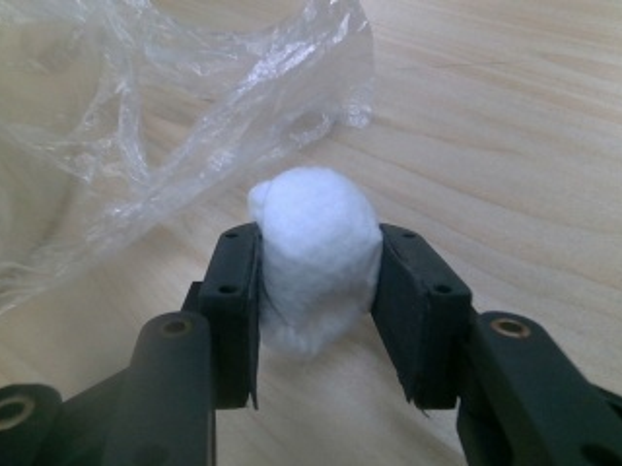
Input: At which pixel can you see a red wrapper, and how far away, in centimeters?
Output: red wrapper not visible
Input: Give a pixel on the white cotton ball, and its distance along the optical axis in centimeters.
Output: [315, 255], 9cm
